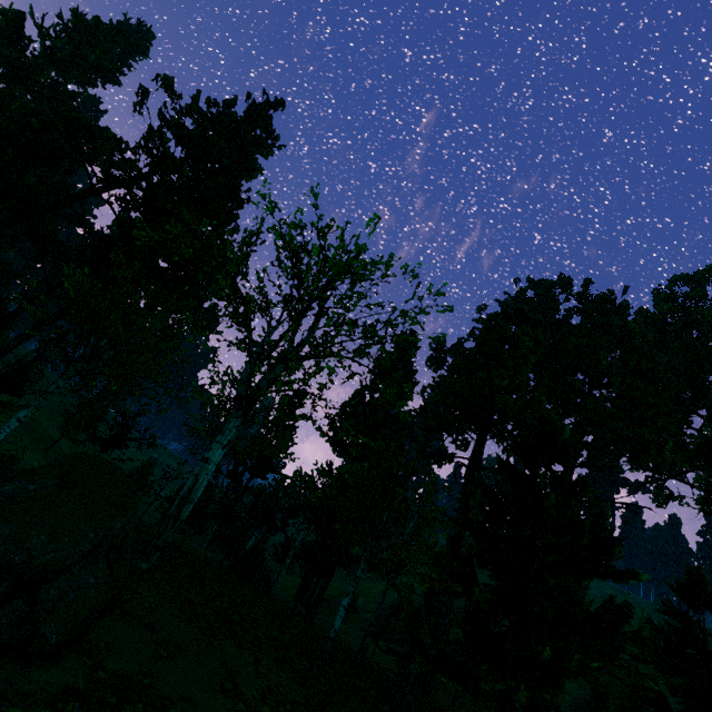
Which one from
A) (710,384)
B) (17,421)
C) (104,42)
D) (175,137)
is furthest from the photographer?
(104,42)

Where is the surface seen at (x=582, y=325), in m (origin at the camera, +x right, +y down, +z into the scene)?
(28.72, -3.88, 45.16)

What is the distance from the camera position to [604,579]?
480 inches

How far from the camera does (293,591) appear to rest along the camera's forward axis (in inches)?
1927

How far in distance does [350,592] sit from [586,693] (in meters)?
43.4

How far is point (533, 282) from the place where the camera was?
56719 millimetres

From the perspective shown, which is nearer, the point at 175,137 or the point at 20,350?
the point at 175,137

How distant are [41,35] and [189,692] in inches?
3493

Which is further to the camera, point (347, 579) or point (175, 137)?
point (347, 579)

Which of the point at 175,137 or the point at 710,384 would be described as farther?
the point at 710,384

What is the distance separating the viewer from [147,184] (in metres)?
29.1

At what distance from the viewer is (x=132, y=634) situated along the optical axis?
11.9 meters

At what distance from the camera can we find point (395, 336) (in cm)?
2178

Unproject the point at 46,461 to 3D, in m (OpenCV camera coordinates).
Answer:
(-34.00, 11.54, 39.06)

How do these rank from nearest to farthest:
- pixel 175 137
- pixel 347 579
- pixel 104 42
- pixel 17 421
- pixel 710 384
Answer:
pixel 17 421, pixel 175 137, pixel 710 384, pixel 347 579, pixel 104 42

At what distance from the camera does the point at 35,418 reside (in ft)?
150

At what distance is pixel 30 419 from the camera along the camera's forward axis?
41500 mm

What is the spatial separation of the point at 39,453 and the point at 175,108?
39.1m

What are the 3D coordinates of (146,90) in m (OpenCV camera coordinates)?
(-17.95, -22.71, 30.47)

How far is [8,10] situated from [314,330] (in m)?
73.7

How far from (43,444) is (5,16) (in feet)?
205

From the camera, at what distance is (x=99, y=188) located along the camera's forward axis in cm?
3120

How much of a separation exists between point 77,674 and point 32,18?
289 ft
